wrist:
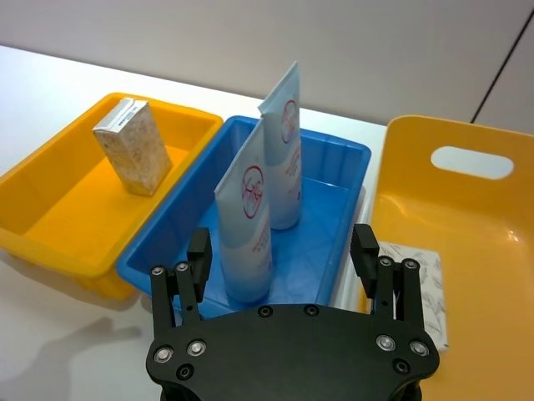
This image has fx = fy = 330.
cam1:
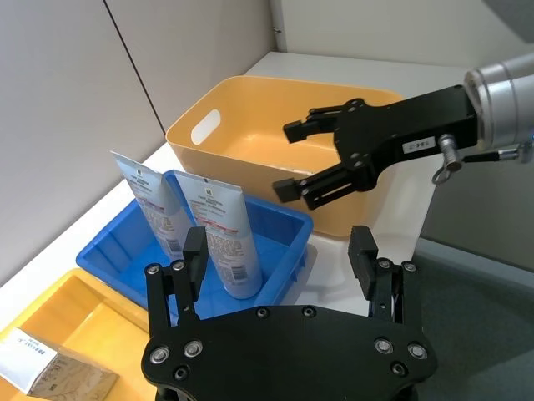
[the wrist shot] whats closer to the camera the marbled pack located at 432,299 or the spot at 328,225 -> The marbled pack located at 432,299.
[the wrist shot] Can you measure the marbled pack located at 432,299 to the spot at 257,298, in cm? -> 15.9 cm.
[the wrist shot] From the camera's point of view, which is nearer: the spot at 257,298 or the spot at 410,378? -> The spot at 410,378.
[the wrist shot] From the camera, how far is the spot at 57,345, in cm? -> 30.0 cm.
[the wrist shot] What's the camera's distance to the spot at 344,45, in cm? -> 43.6 cm.
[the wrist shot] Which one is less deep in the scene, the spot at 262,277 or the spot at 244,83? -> The spot at 262,277.
